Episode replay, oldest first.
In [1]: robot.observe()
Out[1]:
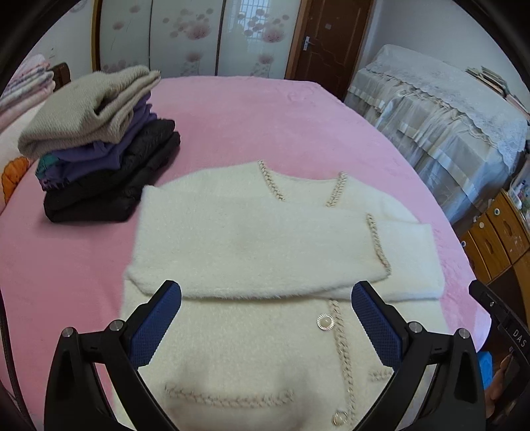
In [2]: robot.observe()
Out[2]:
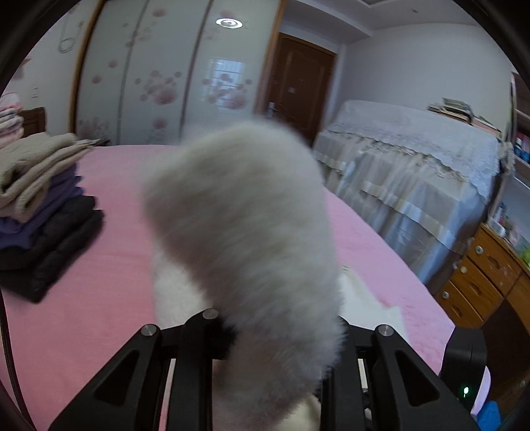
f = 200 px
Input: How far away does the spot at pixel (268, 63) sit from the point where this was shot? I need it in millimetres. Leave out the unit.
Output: 1560
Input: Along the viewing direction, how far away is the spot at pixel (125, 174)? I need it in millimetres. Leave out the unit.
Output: 658
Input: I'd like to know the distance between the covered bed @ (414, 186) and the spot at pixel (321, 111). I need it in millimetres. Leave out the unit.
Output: 2190
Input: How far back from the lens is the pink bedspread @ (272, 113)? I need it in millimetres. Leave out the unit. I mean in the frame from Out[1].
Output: 670
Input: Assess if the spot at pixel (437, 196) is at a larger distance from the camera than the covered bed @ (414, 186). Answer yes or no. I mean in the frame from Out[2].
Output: No.
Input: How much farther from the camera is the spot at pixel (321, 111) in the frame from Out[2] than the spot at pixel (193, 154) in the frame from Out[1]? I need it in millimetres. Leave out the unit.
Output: 2074
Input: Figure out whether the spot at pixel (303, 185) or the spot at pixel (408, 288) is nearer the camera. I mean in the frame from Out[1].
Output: spot at pixel (408, 288)
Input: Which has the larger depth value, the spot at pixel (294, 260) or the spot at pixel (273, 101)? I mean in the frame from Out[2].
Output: spot at pixel (273, 101)
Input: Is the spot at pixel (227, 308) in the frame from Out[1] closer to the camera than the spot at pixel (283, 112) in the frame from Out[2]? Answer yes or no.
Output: Yes.
